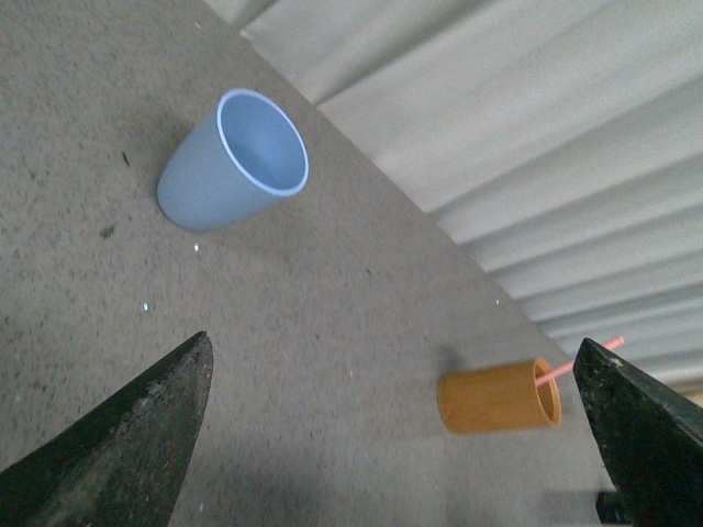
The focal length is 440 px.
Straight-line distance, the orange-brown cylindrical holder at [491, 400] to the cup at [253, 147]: 15.2 inches.
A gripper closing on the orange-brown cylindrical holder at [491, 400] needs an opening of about 2.8 inches.
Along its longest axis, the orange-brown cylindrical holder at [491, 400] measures 5.7 inches.
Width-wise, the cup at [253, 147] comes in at 2.8 inches.
